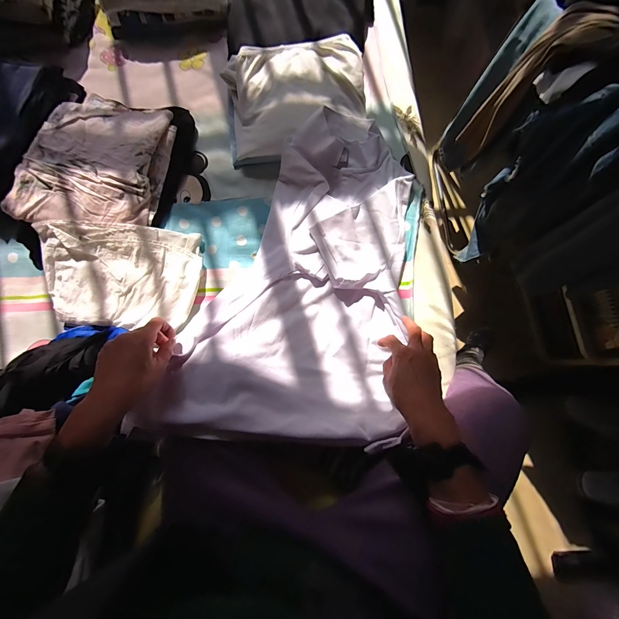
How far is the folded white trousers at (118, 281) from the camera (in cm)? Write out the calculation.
Endpoints: (43, 271), (200, 278)
Actual span: about 31.7 cm
Span in pixels = sqrt((200 - 43)^2 + (278 - 271)^2) = 157 px
Focal length: about 290 px
Distance = focal length * actual span / span in pixels = 290 * 31.7 / 157 = 58.6 cm
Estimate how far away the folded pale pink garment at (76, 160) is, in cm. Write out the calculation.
Endpoints: (0, 204), (156, 204)
Actual span: about 32.3 cm
Span in pixels = 156 - 0 = 156 px
Distance = focal length * actual span / span in pixels = 290 * 32.3 / 156 = 60.0 cm
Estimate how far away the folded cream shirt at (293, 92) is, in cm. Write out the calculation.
Endpoints: (230, 107), (364, 89)
Actual span: about 30.1 cm
Span in pixels = sqrt((364 - 230)^2 + (107 - 89)^2) = 135 px
Distance = focal length * actual span / span in pixels = 290 * 30.1 / 135 = 64.7 cm
